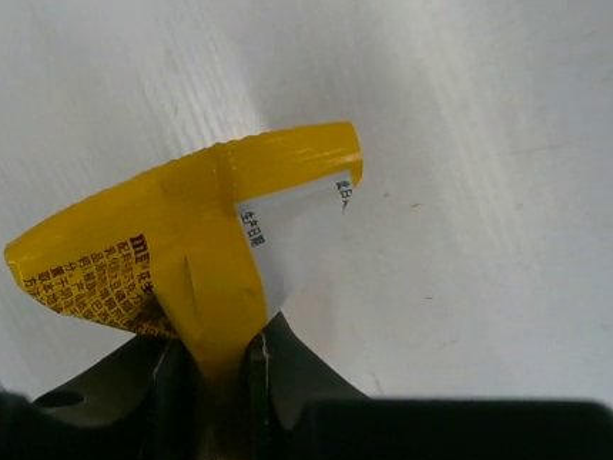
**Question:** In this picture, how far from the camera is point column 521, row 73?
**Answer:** Point column 521, row 73 sits about 18.0 cm away.

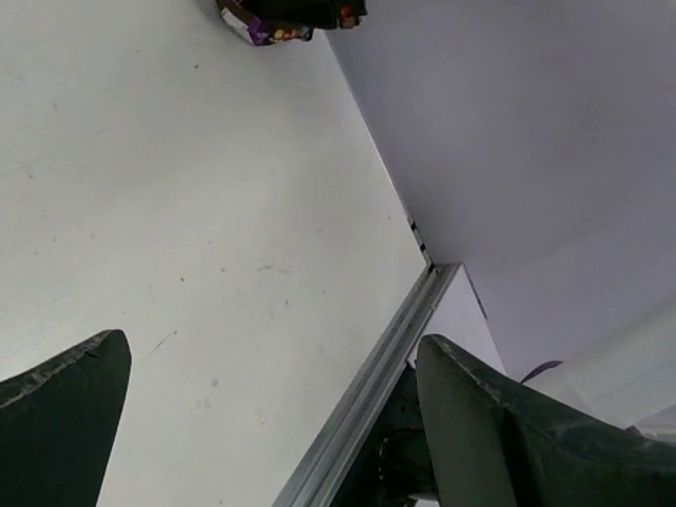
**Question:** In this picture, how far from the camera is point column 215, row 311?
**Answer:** Point column 215, row 311 sits about 39.7 cm away.

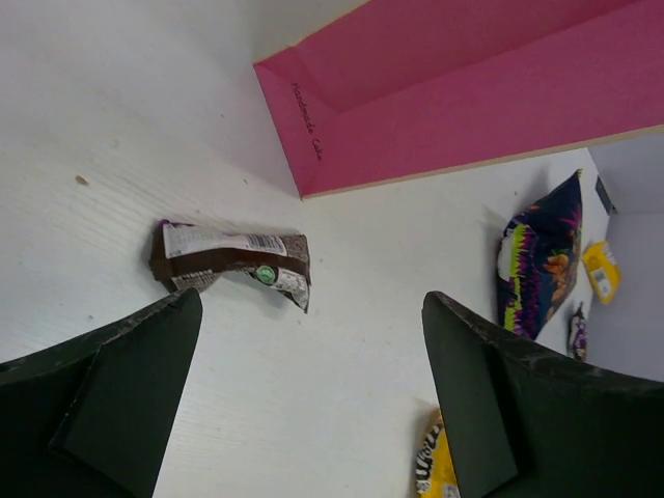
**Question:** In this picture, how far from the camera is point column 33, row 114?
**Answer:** Point column 33, row 114 sits about 21.5 cm away.

